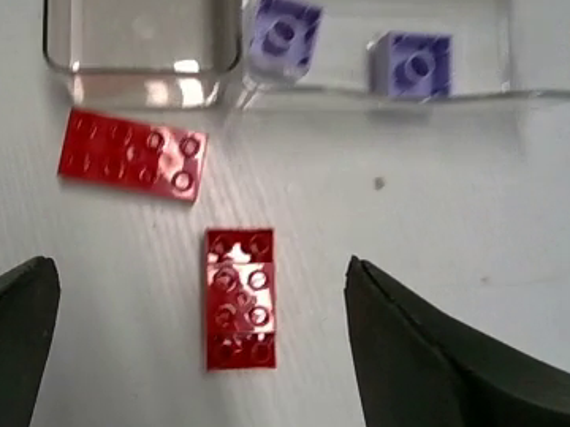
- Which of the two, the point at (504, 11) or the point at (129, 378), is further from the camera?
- The point at (504, 11).
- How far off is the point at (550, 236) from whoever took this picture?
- 33.5cm.
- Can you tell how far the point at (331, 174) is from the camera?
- 31.4cm.
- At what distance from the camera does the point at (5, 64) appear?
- 28.5cm.
